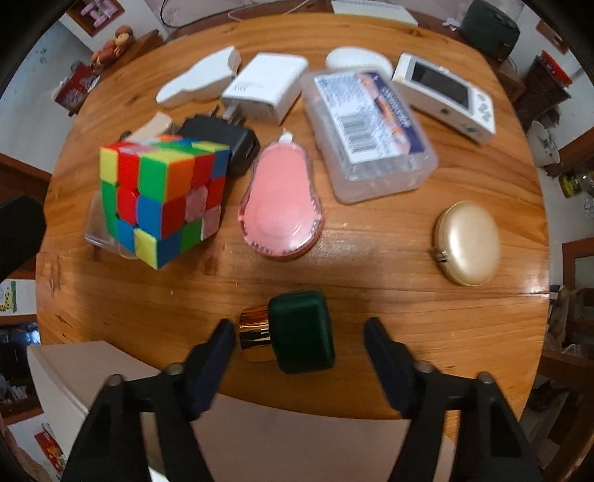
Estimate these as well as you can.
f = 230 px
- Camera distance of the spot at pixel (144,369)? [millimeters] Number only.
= 132
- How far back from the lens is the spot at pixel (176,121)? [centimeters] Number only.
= 14.9
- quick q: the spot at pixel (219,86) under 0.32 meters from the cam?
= Yes.
